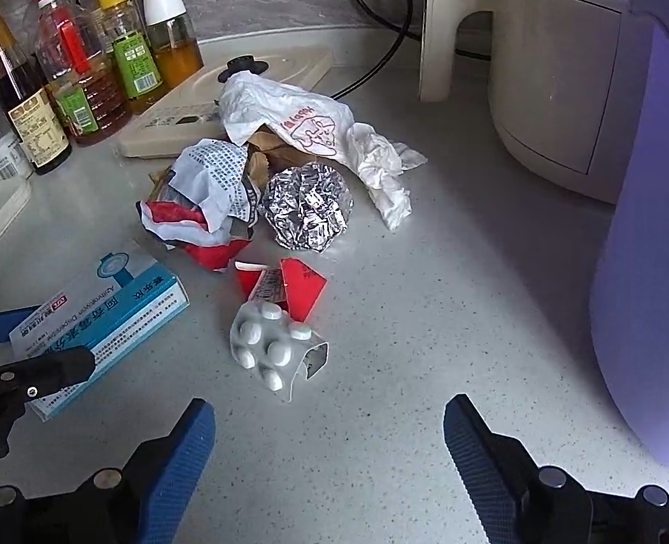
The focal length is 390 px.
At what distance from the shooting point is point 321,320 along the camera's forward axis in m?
0.19

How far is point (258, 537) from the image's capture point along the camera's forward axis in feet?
0.41

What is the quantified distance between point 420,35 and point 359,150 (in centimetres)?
25.4

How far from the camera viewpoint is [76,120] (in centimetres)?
37.0

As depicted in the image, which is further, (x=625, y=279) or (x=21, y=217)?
(x=21, y=217)

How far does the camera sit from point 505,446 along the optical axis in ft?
0.27

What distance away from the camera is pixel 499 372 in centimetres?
16.1

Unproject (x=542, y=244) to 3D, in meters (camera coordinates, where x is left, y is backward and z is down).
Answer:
(-0.123, -0.208, -0.018)

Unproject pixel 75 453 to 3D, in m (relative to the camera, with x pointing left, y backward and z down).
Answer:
(0.134, -0.153, 0.091)

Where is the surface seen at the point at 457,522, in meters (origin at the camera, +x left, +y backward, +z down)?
(-0.048, -0.122, 0.094)

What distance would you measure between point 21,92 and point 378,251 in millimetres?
441

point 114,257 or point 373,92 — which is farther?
point 373,92

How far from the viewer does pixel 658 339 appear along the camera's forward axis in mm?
101

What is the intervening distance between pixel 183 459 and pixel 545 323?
0.17 metres

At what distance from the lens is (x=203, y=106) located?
33.4 centimetres

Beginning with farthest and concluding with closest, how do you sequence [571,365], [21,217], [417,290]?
[21,217] → [417,290] → [571,365]

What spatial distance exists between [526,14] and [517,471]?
237mm

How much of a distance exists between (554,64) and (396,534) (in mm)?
251

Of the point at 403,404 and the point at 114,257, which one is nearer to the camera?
the point at 403,404

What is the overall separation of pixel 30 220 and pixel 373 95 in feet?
1.22

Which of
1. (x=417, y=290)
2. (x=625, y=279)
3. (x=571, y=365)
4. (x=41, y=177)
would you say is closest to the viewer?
(x=625, y=279)

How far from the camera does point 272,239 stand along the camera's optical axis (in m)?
0.23

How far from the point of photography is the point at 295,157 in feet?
0.74
